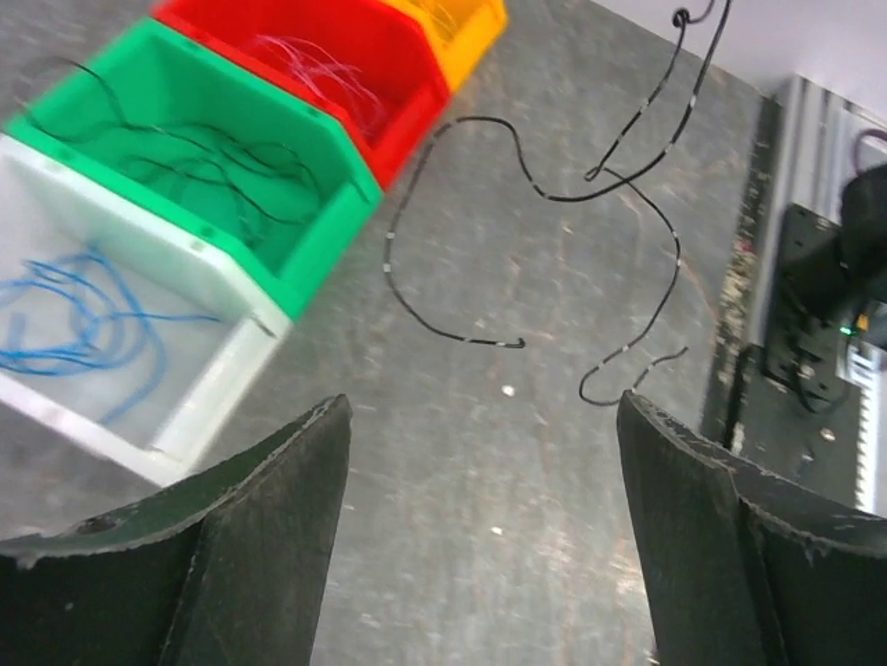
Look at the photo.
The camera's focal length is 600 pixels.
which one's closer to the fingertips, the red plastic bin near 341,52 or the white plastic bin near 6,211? the white plastic bin
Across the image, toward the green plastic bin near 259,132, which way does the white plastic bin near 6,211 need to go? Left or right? right
